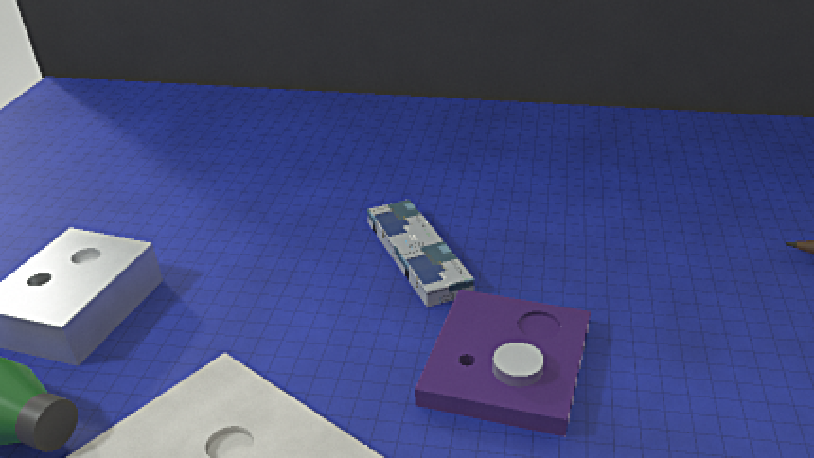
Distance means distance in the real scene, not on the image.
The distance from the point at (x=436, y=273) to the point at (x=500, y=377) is 0.116 meters.
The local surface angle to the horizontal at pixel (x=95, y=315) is 90°.
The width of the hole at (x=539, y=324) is 0.028 meters.
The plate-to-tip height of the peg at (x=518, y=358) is 0.009 meters.
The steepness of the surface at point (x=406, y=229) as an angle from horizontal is 0°.
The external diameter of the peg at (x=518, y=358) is 0.030 meters.
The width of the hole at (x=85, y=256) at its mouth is 0.020 meters.
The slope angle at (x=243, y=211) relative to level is 0°.
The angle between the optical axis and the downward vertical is 57°.
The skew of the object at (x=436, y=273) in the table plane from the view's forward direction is 21°.
